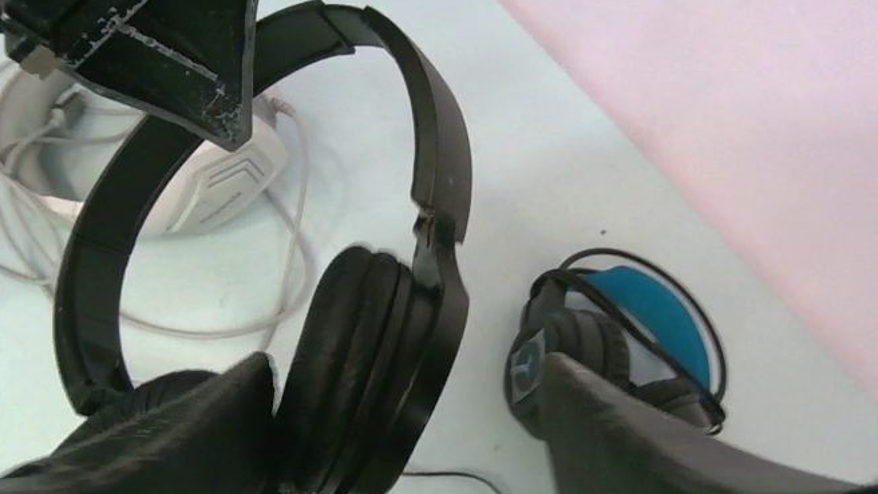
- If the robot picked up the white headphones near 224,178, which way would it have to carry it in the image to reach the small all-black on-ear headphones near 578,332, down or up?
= down
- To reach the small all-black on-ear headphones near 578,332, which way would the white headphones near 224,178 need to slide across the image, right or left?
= right
